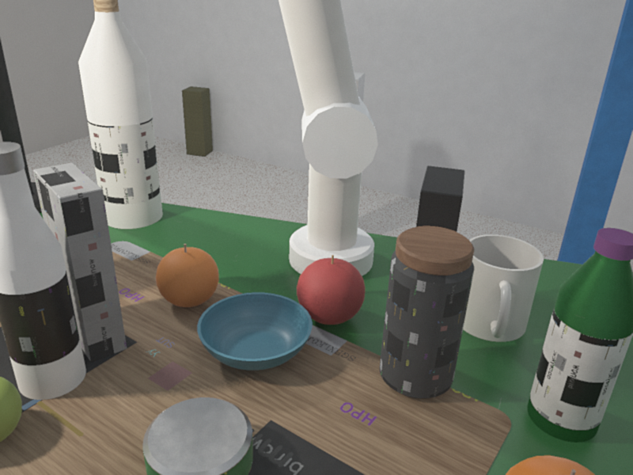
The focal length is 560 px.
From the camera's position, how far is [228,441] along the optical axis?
43.7cm

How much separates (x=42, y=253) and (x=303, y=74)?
330mm

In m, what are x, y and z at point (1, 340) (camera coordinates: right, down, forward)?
(-0.332, 0.108, 0.592)

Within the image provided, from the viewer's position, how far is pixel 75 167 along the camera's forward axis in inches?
21.53

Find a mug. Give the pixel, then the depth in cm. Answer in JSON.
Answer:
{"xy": [502, 286], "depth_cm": 57.3}

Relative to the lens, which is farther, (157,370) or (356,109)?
(356,109)

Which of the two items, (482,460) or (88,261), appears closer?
(482,460)

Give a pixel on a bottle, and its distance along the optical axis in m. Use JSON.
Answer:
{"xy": [585, 342], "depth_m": 0.450}

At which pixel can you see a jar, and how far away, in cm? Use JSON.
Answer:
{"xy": [426, 310], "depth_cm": 48.3}

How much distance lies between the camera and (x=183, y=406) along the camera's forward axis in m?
0.469

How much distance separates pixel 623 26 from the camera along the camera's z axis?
1.668 meters

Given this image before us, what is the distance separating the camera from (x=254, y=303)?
0.626 m

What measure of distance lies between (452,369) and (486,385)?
0.173 ft

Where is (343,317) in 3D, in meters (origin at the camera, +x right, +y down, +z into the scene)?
(0.029, 0.087, 0.609)

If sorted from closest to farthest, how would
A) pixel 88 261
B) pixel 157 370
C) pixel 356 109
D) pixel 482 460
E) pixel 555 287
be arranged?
pixel 482 460, pixel 88 261, pixel 157 370, pixel 356 109, pixel 555 287

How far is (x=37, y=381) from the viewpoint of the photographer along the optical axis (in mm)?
508

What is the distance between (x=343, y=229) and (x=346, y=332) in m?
0.141

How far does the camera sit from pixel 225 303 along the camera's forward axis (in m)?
0.613

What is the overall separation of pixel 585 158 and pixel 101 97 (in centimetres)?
163.8

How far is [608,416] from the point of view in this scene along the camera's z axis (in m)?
0.525
